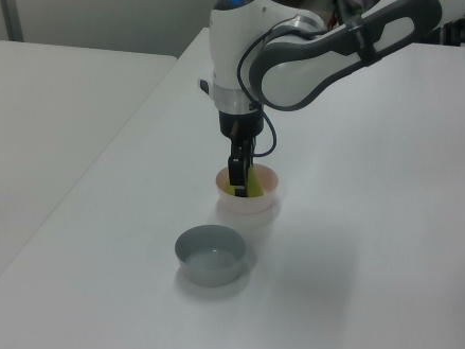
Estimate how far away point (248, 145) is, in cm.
110.0
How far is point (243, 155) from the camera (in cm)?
108.8
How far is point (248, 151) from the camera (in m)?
1.101
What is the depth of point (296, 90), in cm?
88.3
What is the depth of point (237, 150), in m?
1.085
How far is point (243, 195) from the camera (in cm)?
113.6
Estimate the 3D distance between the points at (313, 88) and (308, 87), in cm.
0.7
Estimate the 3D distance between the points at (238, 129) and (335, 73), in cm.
22.6
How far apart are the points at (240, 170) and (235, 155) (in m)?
0.026
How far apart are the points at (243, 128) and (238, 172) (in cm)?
7.3
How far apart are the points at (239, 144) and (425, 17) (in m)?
0.361
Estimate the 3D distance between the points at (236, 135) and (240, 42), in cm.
16.8
